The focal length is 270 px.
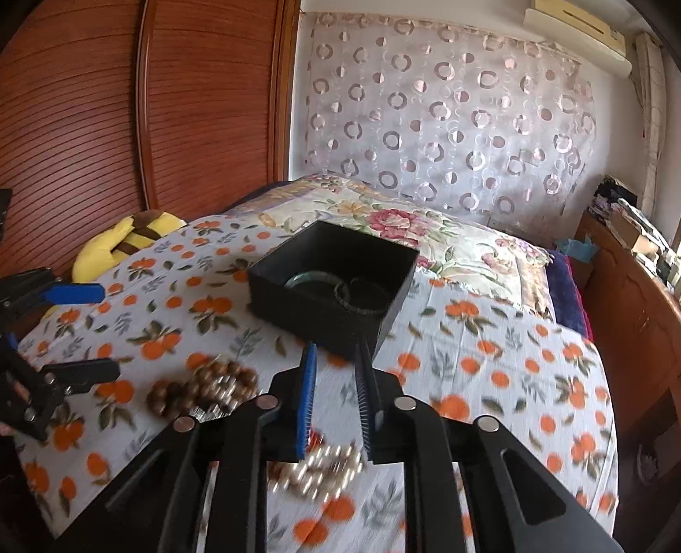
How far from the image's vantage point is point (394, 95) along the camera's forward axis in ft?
5.468

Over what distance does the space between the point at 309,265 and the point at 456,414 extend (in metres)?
0.228

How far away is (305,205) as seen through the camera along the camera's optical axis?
112.2 centimetres

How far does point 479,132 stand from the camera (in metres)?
1.554

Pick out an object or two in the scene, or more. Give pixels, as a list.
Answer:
- wooden wardrobe (116, 119)

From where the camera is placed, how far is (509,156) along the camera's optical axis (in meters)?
1.535

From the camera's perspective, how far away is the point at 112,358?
18.8 cm

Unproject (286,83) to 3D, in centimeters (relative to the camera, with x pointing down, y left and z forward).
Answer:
(-160.9, 43.4, 180.8)

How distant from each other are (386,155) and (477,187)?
73.9cm

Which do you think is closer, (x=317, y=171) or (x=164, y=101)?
(x=164, y=101)

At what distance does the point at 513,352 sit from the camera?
24.4cm

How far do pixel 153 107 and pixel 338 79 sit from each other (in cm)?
164.3

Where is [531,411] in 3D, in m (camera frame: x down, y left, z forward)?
(0.124, -0.179, 0.183)

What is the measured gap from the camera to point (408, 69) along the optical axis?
150.7 cm

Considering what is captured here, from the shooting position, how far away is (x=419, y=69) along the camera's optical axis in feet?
4.858

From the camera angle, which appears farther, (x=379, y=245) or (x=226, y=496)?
(x=379, y=245)

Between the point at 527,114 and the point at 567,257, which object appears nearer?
the point at 567,257

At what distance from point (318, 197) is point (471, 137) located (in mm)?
1274
